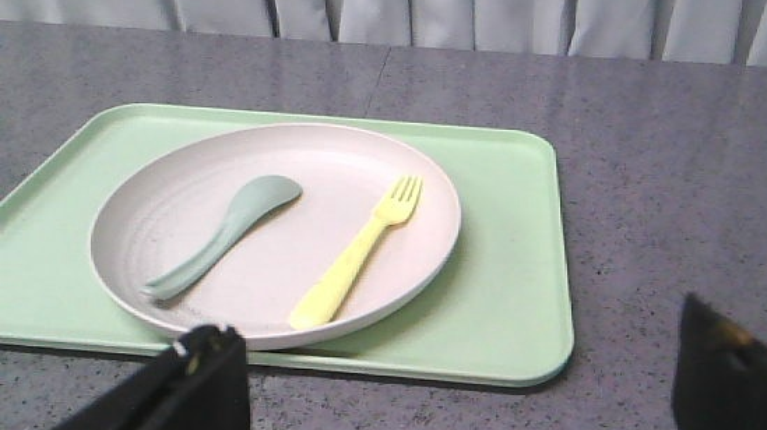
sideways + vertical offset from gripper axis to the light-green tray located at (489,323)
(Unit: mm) It's 23 mm right and 148 mm down.
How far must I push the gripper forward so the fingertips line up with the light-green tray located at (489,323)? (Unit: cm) Roughly 25 cm ahead of the tips.
